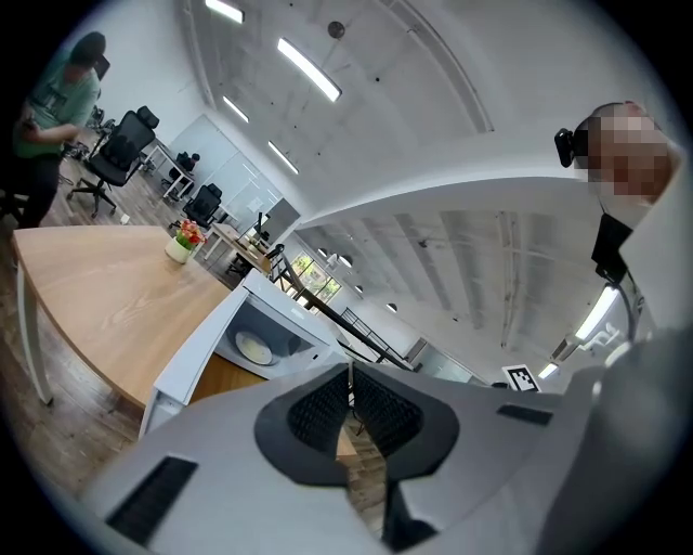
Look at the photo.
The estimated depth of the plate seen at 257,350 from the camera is 20.5in.
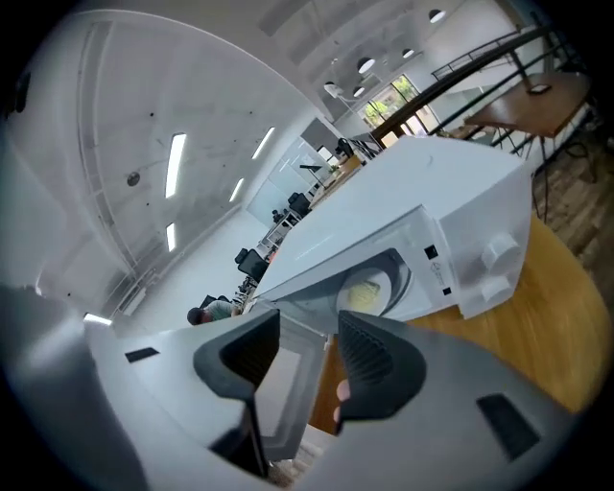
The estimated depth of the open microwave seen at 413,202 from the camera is 4.5in.
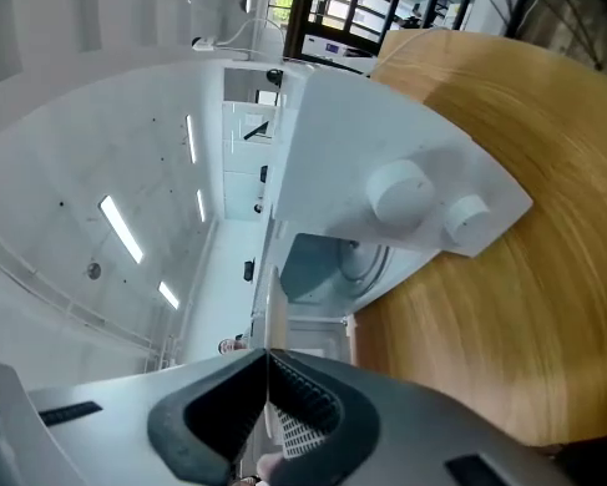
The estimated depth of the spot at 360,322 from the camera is 16.6in.
